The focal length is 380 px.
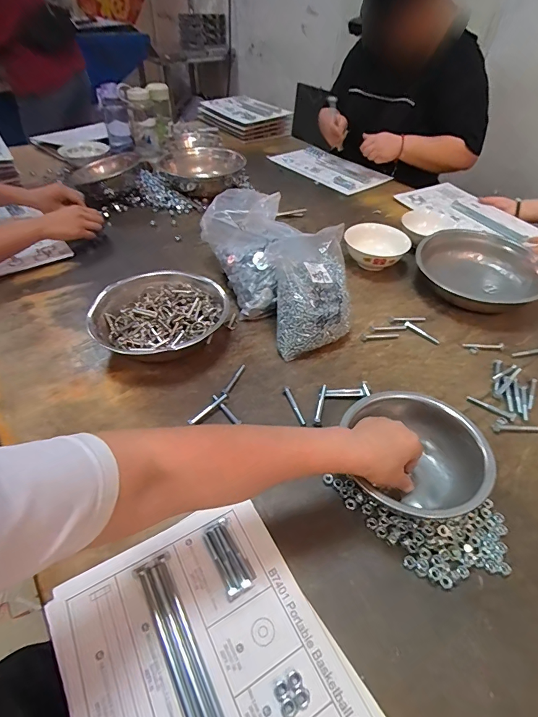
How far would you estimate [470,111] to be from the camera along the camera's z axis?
118.9 cm

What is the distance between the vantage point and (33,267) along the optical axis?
820mm

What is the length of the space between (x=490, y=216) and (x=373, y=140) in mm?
455

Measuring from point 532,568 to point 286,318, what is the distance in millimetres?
459

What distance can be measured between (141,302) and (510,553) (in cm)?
66.2

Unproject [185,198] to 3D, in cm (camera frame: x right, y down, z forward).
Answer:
(-24.0, -46.3, 109.9)

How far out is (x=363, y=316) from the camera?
2.471ft

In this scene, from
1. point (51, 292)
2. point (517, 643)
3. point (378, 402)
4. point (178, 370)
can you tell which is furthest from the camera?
point (51, 292)

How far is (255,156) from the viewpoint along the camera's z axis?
1.407 metres

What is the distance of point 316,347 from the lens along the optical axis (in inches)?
25.91

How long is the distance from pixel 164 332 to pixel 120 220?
52.2 cm

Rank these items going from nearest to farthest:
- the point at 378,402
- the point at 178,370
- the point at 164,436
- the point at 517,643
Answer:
the point at 164,436
the point at 517,643
the point at 378,402
the point at 178,370

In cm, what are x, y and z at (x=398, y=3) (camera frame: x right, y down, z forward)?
(39.2, -107.4, 115.2)

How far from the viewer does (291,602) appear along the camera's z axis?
395mm

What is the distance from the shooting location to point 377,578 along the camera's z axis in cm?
42.2

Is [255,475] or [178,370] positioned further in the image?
[178,370]

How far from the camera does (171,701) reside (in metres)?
0.340

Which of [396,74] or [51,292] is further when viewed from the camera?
[396,74]

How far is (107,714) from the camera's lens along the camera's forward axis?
0.333 m

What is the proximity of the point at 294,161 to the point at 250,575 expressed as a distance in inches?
54.92

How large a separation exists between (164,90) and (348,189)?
0.738m

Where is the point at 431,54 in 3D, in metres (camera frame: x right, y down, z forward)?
(0.500, -0.938, 1.173)

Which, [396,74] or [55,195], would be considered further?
[396,74]
